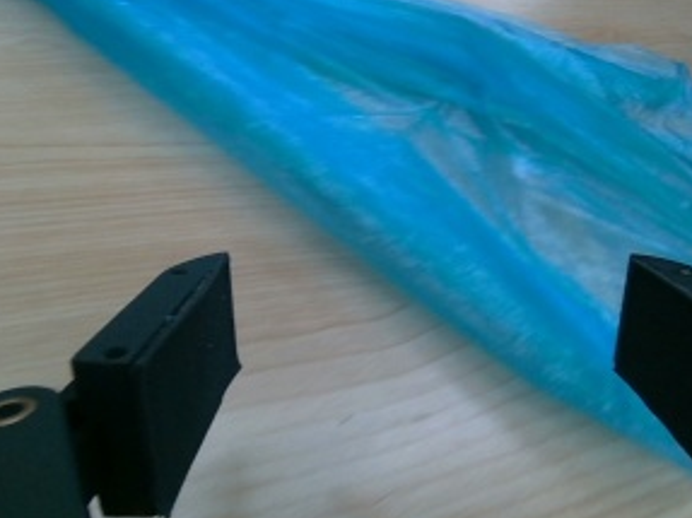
Depth estimate for the spot at 179,66, please. Answer in a sentence.
=> In camera coordinates, the spot at 179,66 has a depth of 220mm.
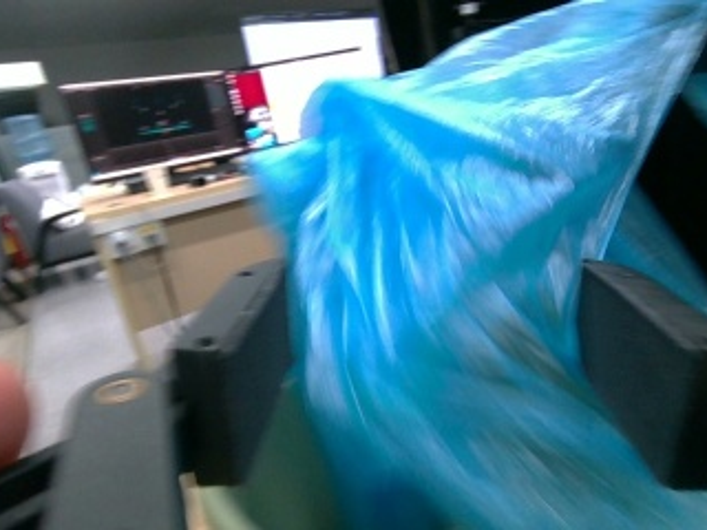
Depth estimate for the spot at 224,268, please. Answer in a sentence.
=> In camera coordinates, the spot at 224,268 has a depth of 1740mm.
